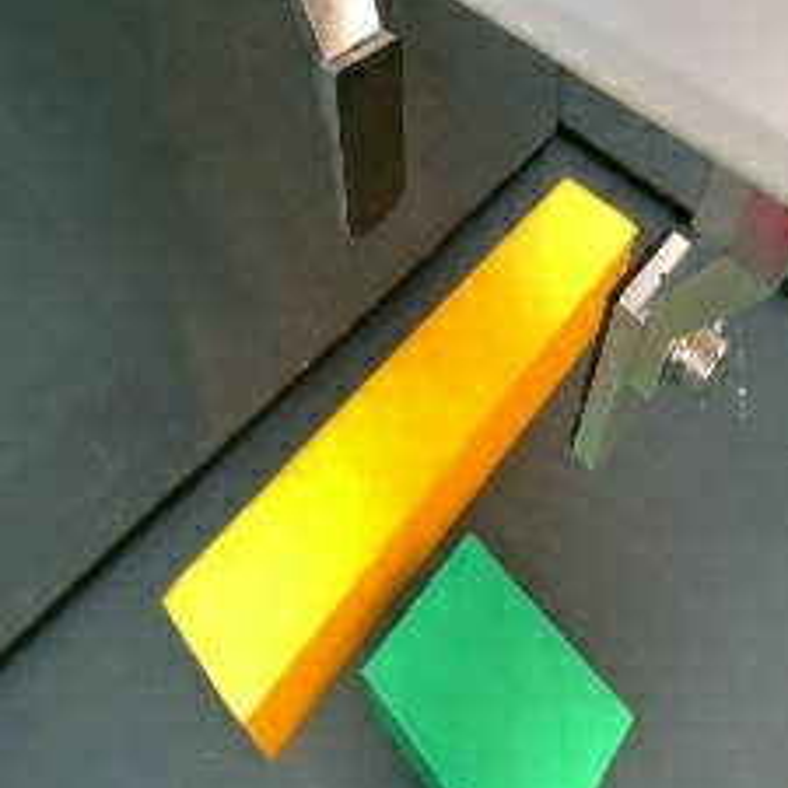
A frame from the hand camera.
[request] If the arm picks up objects in order from the left of the image to the right, which does it grab first, the yellow bar or the green block seen at 509,730?
[reply] the yellow bar
[request] As the camera sees it, on which side, left or right, is the green block seen at 509,730 free to be touched without a sideways swipe also catching the yellow bar?
[reply] right
